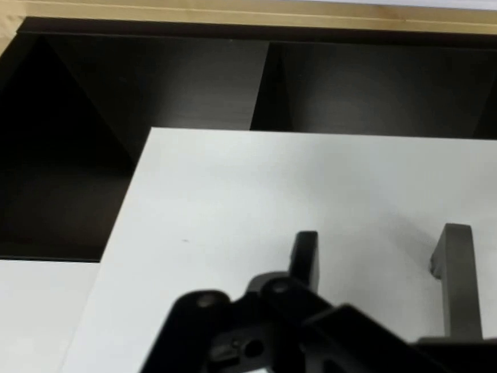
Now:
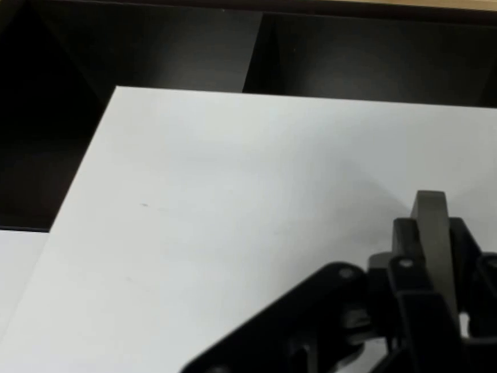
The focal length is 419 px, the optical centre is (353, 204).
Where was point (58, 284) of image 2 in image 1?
[113, 322]
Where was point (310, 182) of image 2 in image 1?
[338, 217]
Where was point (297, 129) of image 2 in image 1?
[323, 166]
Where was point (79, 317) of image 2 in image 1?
[134, 353]
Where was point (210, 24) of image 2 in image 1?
[219, 54]
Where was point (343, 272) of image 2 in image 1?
on the gripper
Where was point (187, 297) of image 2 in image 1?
hidden
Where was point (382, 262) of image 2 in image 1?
moved
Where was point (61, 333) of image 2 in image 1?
[119, 369]
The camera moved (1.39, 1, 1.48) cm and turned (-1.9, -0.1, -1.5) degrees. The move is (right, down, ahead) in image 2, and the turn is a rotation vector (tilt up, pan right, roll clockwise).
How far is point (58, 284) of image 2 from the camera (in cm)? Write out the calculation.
In image 1: (113, 322)
Lens distortion: small
With the camera's turn undone = (113, 322) rotated by (1.9, 0.1, 1.5) degrees = (113, 301)
Parallax in x = 113 − 58 = 55 px
Pixels from centre = 113 − 353 = -240 px
Depth = (focal length × move right − pixels from centre × move ahead) ÷ parallax = (419 × 1.39 − (-240) × 1.48) ÷ 55 = (582.41 − (-355.2)) ÷ 55 = 937.61 ÷ 55 = 17.0 cm
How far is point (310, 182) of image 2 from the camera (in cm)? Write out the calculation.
In image 1: (338, 217)
Lens distortion: small
With the camera's turn undone = (338, 217) rotated by (1.9, 0.1, 1.5) degrees = (339, 203)
Parallax in x = 339 − 310 = 29 px
Pixels from centre = 339 − 353 = -14 px
Depth = (focal length × move right − pixels from centre × move ahead) ÷ parallax = (419 × 1.39 − (-14) × 1.48) ÷ 29 = (582.41 − (-20.72)) ÷ 29 = 603.13 ÷ 29 = 20.8 cm
